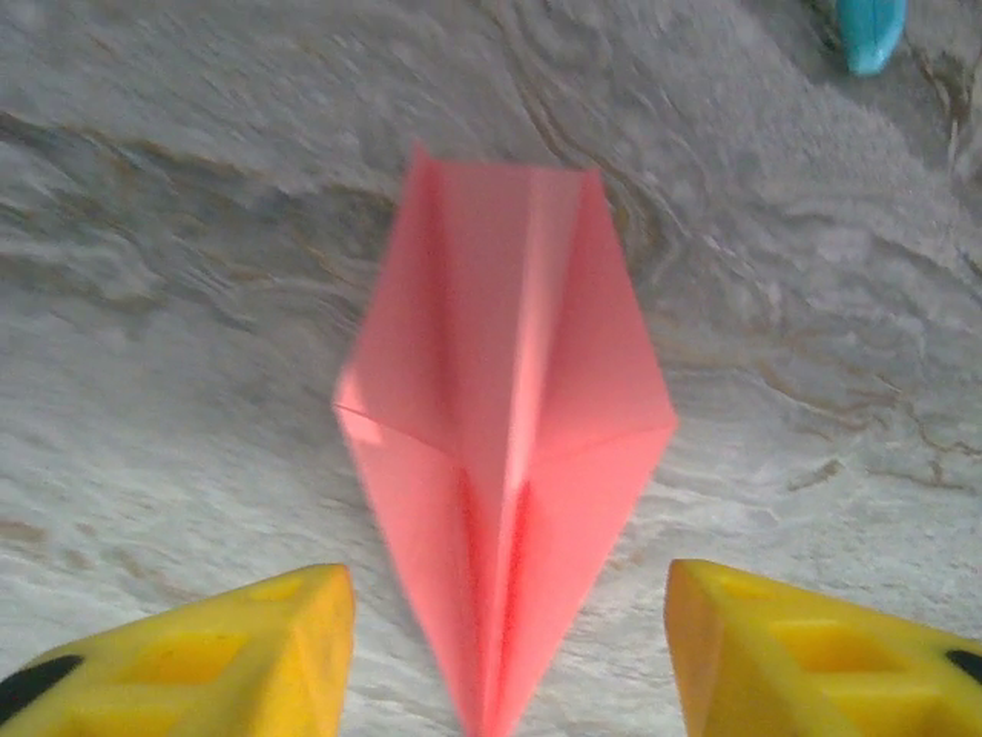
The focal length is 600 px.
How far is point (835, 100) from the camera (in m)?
0.243
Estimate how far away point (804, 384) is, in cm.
23.1
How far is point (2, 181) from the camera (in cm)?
19.7
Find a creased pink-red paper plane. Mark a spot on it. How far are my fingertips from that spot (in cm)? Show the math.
Where the fingertips would meet: at (507, 596), depth ≈ 9.3 cm
Creased pink-red paper plane: at (448, 429), depth ≈ 20.0 cm
Forward = object depth - fingertip depth = 20.0 - 9.3 = 10.7 cm
Right of the fingertips ≈ -1.8 cm
Down from the fingertips ≈ -1.5 cm
Distance = sqrt(forward^2 + right^2 + down^2) = sqrt(10.7^2 + (-1.8)^2 + (-1.5)^2) = 11.0 cm
